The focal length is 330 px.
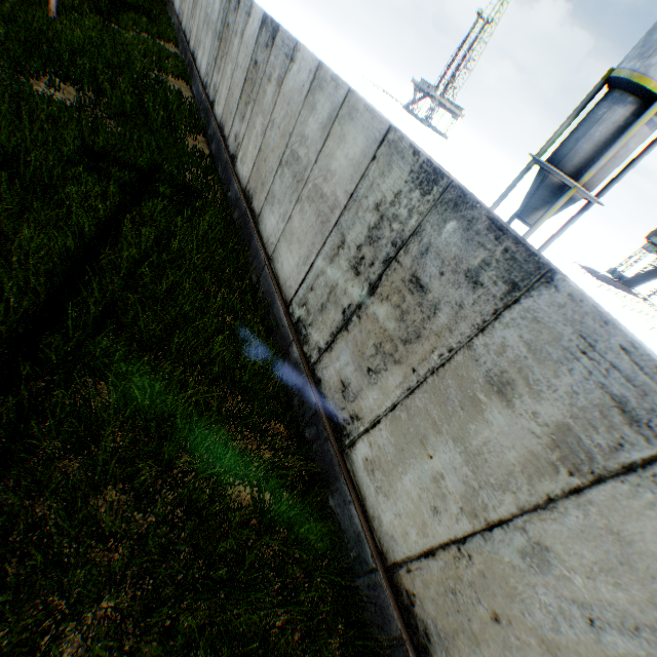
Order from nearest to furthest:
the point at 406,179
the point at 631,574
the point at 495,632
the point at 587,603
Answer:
the point at 631,574 < the point at 587,603 < the point at 495,632 < the point at 406,179

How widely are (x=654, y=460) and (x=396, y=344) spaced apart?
79.0 inches

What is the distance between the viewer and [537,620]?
7.25 feet

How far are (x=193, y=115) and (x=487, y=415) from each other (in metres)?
12.4

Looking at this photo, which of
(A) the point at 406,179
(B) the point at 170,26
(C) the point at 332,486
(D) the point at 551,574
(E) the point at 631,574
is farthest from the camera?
(B) the point at 170,26

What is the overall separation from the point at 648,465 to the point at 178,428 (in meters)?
4.07

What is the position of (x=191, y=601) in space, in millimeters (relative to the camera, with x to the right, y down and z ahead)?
(-1170, 2327, 2805)

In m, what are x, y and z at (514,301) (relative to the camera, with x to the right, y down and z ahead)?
(1.40, -0.20, 2.47)

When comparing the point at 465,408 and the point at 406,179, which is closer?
the point at 465,408

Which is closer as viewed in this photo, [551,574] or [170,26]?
[551,574]

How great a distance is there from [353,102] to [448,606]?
18.1 ft

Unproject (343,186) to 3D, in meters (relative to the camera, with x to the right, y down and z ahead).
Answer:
(0.20, -1.88, 4.34)

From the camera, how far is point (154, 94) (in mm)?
10383

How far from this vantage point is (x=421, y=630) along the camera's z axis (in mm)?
2936

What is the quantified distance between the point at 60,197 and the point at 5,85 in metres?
4.41

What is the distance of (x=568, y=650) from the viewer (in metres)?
2.06

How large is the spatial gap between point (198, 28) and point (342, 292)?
15.2 metres

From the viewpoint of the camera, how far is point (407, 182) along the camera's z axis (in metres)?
3.43

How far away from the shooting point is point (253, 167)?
7078mm

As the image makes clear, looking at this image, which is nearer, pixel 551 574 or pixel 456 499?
pixel 551 574

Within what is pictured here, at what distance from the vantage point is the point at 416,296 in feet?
10.6

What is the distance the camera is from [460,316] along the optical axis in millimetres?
2826

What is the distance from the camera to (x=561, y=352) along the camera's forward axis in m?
2.20
